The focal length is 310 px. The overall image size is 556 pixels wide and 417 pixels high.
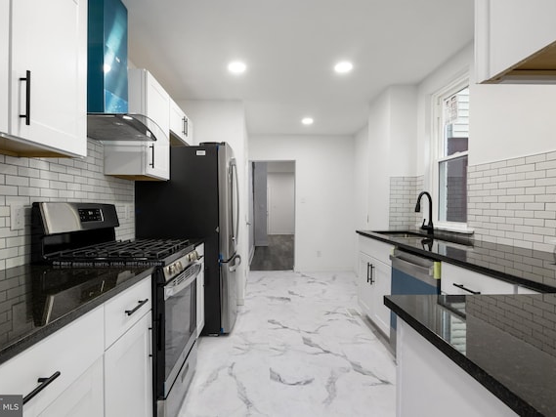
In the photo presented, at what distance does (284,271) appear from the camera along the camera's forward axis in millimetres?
5640

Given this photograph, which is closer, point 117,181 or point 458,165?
point 117,181

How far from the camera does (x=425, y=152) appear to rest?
3280mm

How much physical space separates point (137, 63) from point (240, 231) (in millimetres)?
2081

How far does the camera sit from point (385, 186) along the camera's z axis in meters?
3.55

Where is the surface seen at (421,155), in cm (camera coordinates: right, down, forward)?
(154, -57, 334)

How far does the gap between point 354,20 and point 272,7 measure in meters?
0.61

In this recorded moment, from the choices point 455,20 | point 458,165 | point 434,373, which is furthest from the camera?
point 458,165

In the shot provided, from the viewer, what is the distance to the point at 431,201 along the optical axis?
2926 mm

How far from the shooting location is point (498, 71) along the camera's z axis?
800mm

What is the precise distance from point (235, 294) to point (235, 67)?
88.0 inches

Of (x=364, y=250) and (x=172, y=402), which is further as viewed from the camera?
(x=364, y=250)

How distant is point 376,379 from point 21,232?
7.62 feet

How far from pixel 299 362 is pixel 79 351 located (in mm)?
1793

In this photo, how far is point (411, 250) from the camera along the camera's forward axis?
2132mm

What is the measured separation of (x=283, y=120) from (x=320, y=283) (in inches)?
102

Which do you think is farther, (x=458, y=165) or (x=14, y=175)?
(x=458, y=165)

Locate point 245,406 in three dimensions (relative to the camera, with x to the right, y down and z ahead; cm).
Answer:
(-20, 120, 184)

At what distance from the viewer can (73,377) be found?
2.92 ft

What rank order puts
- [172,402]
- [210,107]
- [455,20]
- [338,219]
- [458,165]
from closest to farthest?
1. [172,402]
2. [455,20]
3. [458,165]
4. [210,107]
5. [338,219]

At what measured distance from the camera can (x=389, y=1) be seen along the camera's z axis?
201cm

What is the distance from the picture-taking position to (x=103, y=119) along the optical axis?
1640mm

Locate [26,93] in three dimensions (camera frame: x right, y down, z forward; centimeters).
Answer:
(-86, -39, 102)
